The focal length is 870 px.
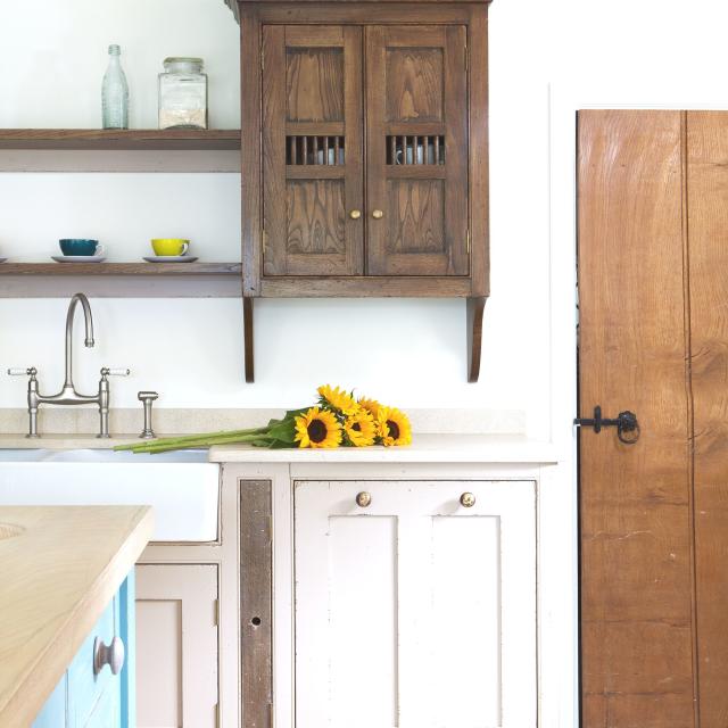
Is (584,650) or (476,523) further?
(584,650)

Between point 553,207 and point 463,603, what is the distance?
3.93 feet

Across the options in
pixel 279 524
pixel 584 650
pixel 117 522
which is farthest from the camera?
pixel 584 650

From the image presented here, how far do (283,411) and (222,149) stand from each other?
0.78 meters

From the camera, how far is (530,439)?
245 cm

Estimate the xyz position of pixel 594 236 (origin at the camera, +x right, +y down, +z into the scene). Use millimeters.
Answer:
(678, -377, 2574)

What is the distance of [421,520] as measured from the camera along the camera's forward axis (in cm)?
209

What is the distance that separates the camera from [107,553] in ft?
3.10

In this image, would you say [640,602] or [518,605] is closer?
[518,605]

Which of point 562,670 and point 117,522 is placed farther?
point 562,670

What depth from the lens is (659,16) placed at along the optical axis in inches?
103

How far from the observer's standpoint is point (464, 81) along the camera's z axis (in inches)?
90.0

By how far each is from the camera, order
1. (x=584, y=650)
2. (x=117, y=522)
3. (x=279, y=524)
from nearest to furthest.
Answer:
(x=117, y=522) < (x=279, y=524) < (x=584, y=650)

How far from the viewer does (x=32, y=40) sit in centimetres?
259

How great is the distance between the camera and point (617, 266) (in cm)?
257

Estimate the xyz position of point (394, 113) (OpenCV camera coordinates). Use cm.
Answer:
(8, -66, 230)

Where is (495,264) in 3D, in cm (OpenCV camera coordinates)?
(40, -30, 263)

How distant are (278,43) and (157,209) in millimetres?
633

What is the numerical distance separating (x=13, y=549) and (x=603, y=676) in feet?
6.71

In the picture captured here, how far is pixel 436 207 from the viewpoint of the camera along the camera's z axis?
230cm

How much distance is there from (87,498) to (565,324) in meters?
1.43

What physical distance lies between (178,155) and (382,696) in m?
1.60

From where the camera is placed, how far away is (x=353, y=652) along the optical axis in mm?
2096
